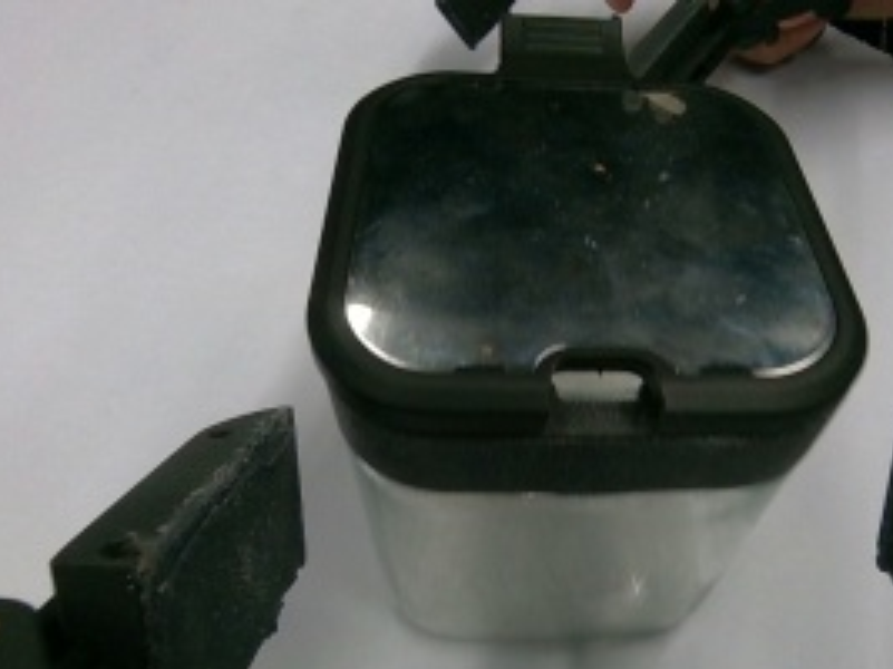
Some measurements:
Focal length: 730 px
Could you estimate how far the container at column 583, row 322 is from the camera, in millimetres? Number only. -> 93
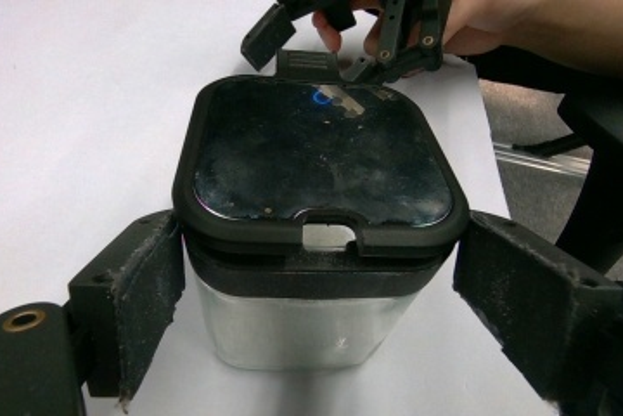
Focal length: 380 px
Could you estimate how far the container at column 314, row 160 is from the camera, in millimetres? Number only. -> 86
